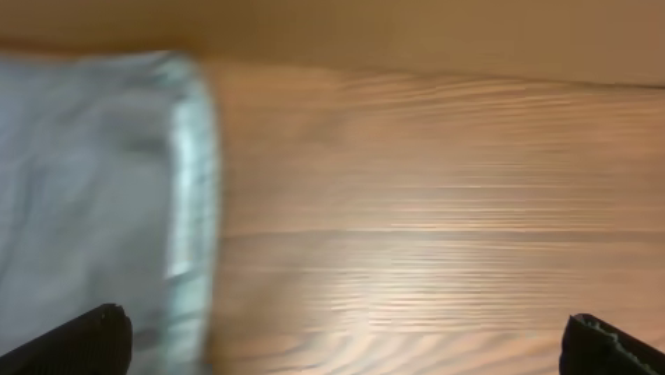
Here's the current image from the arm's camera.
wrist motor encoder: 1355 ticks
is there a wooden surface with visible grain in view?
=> yes, there is
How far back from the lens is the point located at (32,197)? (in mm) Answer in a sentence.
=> Relative to the camera, the point located at (32,197) sits at a depth of 328 mm.
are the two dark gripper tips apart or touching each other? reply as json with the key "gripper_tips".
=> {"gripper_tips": "apart"}
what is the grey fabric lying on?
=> the grey fabric is lying on a brown wooden surface.
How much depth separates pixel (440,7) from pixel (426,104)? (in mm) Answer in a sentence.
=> Taking pixel (440,7) as the reference, pixel (426,104) is farther away by 111 mm.
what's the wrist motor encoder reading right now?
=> 1355 ticks
